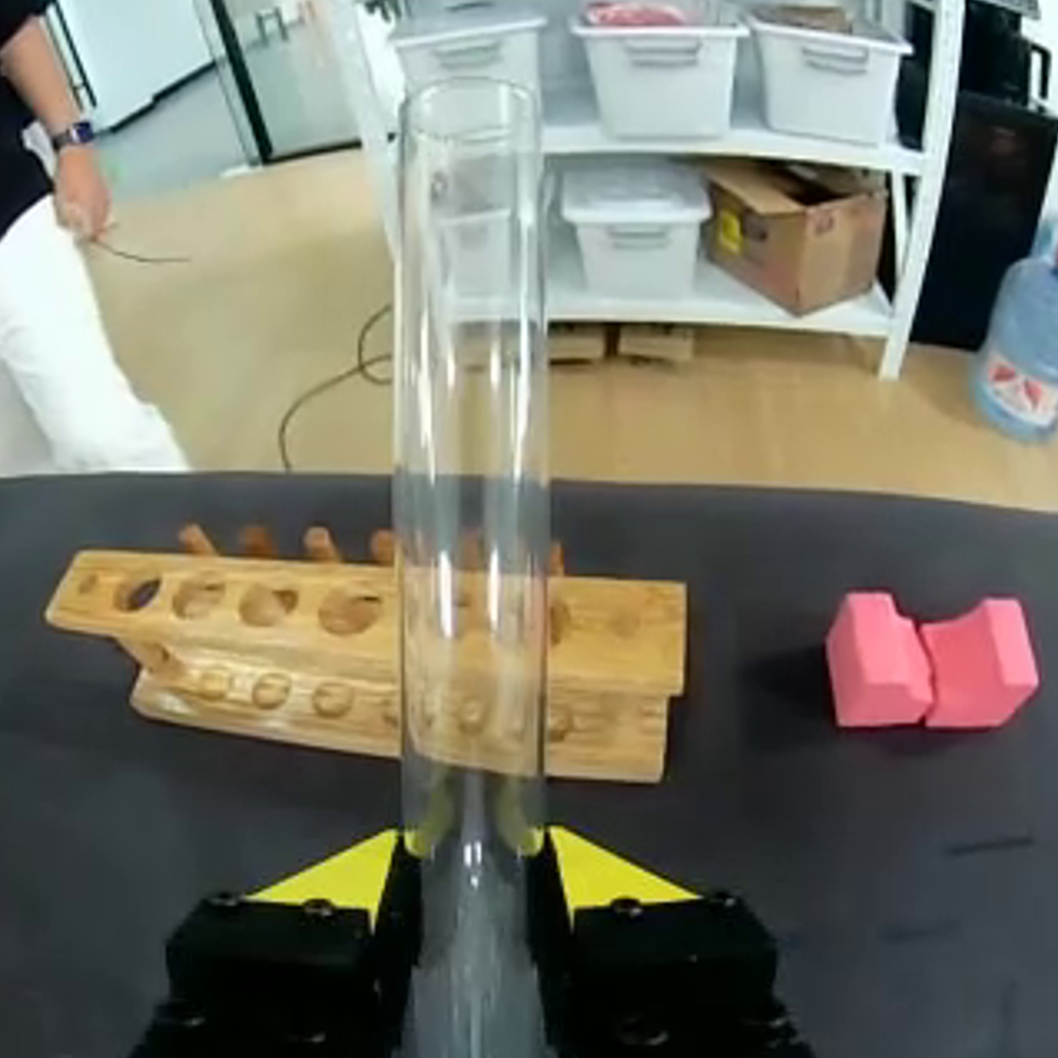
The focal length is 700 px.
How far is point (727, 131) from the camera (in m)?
1.05
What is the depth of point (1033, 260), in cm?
108.0
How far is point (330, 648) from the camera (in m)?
0.21
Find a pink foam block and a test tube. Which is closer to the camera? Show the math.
Pink foam block: pixel (983, 658), depth: about 23.1 cm
Test tube: pixel (475, 499), depth: about 9.5 cm
Compare the depths: 9.5 < 23.1
Closer to the camera: test tube
